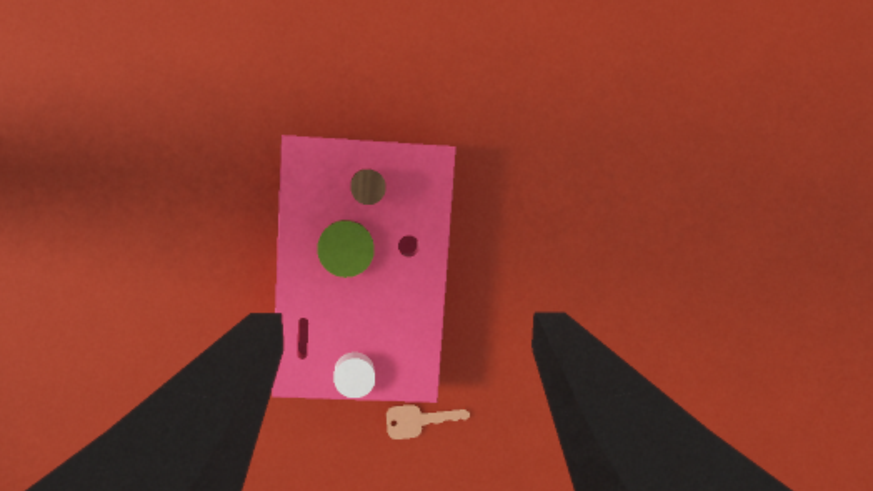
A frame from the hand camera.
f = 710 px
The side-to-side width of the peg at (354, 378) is 2.2 cm.
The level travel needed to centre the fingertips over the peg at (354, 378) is 7.3 cm.
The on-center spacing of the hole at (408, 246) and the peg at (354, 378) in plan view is 7.4 cm.
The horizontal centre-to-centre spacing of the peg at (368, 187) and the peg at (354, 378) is 10.1 cm.
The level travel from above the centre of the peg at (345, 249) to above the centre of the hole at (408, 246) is 3.3 cm.
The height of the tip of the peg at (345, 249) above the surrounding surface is 0.9 cm.
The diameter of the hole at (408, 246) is 1.2 cm.
